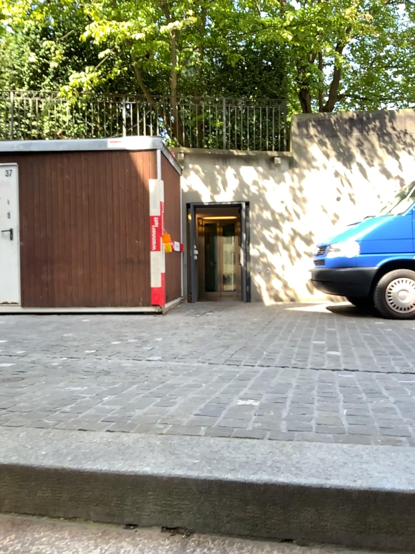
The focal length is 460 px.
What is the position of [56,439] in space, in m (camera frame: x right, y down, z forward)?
(-0.51, 0.55, 1.55)

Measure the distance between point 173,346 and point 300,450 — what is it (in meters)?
2.43

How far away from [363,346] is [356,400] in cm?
180

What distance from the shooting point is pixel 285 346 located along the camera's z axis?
3.82 metres

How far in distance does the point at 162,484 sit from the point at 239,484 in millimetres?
218

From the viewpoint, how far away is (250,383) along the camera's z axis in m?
2.44

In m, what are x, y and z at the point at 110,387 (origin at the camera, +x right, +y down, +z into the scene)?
(-0.49, 0.56, 2.33)

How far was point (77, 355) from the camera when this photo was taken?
134 inches

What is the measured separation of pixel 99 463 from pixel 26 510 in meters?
0.27

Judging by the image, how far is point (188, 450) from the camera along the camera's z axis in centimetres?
143

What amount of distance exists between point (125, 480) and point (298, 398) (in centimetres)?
101

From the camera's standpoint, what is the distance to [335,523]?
1.19m

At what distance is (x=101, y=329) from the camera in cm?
488

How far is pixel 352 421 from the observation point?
1.69m

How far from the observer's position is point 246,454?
4.53 ft

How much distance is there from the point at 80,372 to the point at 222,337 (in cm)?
173

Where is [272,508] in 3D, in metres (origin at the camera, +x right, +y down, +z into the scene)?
(0.17, 0.62, 1.23)

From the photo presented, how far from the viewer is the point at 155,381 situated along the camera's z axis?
2490mm
